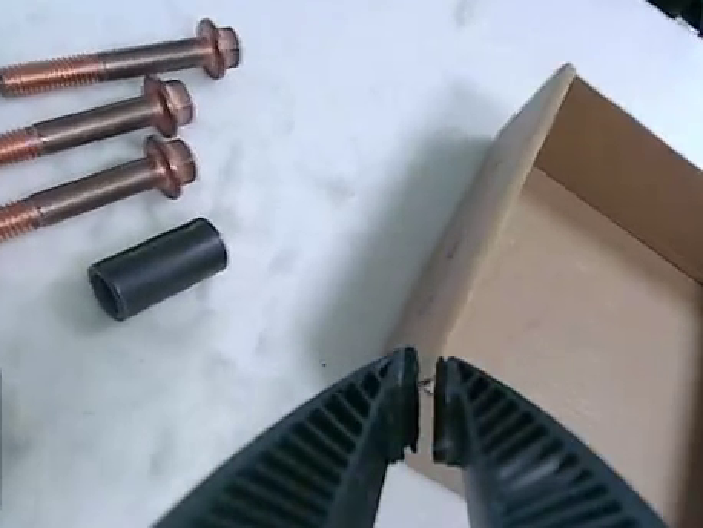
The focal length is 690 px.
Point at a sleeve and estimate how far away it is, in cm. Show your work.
Pixel: (160, 267)
Edges: (146, 241), (172, 295)
Apparent span = sqrt((172 - 146)^2 + (295 - 241)^2) = 60 px
True span: about 1.9 cm
Depth = focal length * true span / apparent span = 690 * 1.9 / 60 = 21.9 cm
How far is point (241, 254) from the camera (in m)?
0.26
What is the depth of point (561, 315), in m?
0.34
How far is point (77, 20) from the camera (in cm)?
26.5
